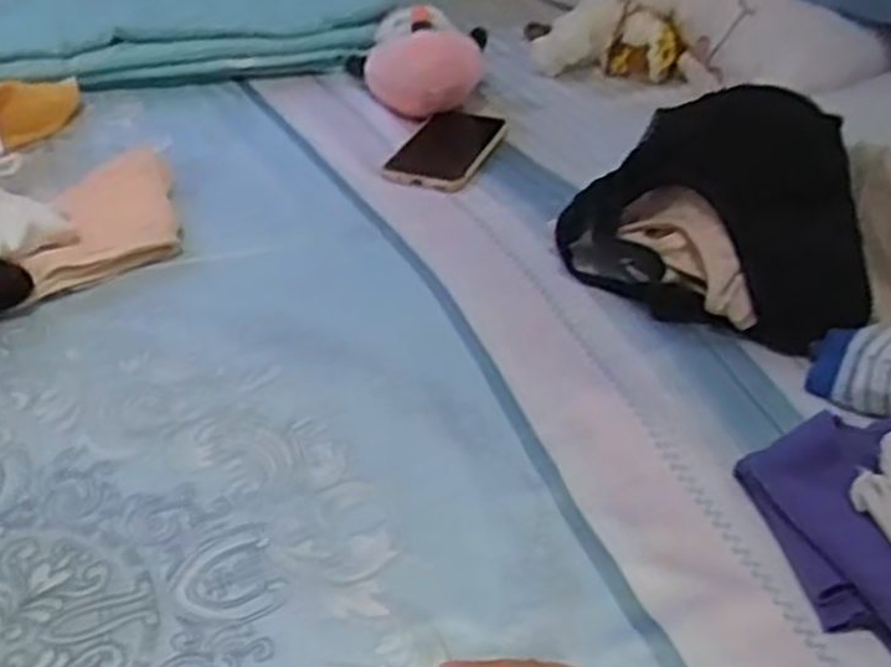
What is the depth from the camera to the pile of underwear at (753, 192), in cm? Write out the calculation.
Opposite edges: (553, 235), (861, 235)
Actual span parallel to the image plane ≈ 23.0 cm
Span in pixels = 861 − 553 = 308 px
Focal length ≈ 960 px
Distance from the camera = focal length × actual span / span in pixels = 960 × 23.0 / 308 = 71.7 cm
